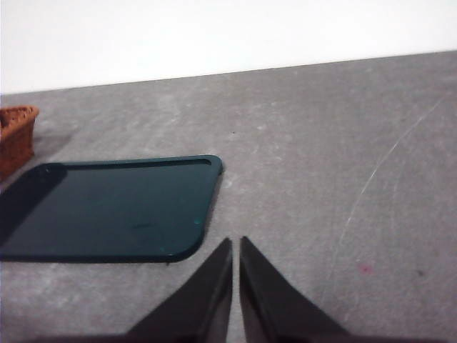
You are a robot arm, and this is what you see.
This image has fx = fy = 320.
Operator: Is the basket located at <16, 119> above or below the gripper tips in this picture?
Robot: Above.
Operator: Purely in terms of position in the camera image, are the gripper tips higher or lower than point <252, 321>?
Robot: Higher.
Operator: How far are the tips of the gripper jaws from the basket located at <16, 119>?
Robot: 17.6 in.
